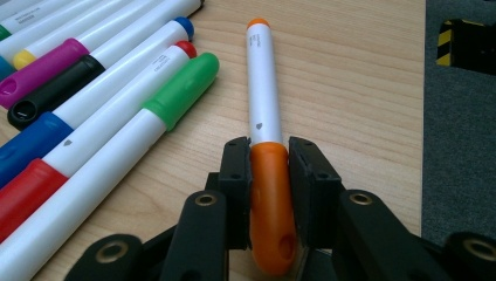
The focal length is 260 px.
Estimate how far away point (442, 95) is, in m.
0.99
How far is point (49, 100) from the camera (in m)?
0.12
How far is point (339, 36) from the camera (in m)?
0.16
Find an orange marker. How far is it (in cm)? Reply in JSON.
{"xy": [273, 232], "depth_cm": 7.7}
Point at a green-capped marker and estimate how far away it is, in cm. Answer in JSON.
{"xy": [172, 100], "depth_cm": 11.8}
